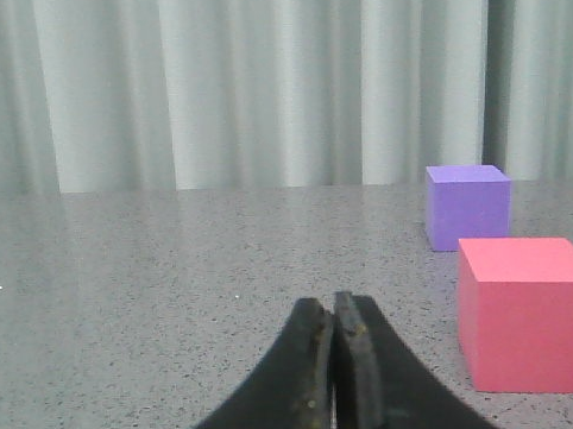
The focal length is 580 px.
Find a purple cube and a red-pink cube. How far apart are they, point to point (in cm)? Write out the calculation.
Purple cube: pixel (468, 196), depth ≈ 47.2 cm
Red-pink cube: pixel (529, 291), depth ≈ 27.7 cm
Offset across the image ≈ 5.0 cm
Depth offset = 47.2 - 27.7 = 19.5 cm
Distance = √(offset across the image² + depth offset²) = √(5.0² + 19.5²) = 20.1 cm
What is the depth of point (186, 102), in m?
0.693
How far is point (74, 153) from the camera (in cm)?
70.5
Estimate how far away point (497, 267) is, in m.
0.292
